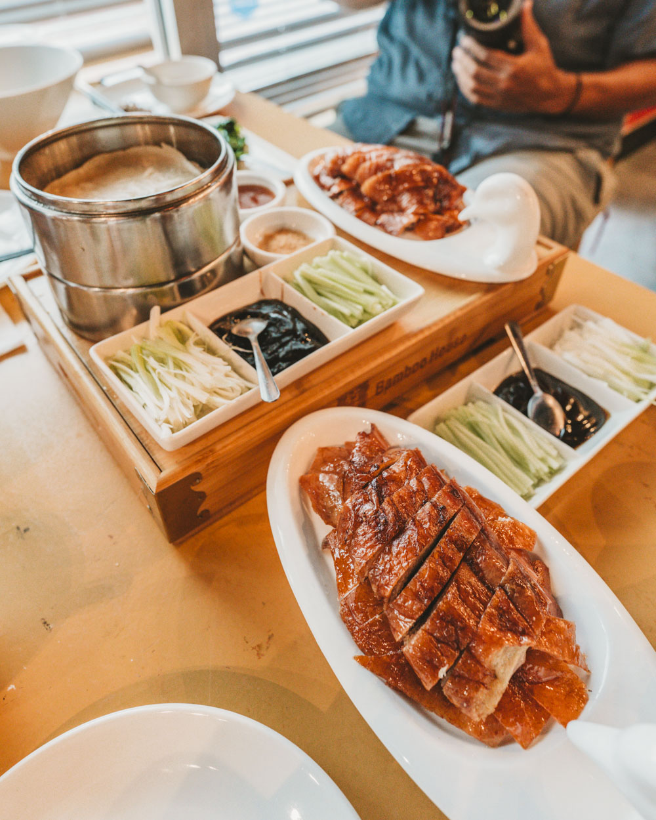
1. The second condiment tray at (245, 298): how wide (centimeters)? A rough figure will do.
10
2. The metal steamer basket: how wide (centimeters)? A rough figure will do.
17
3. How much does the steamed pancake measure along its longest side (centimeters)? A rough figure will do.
14
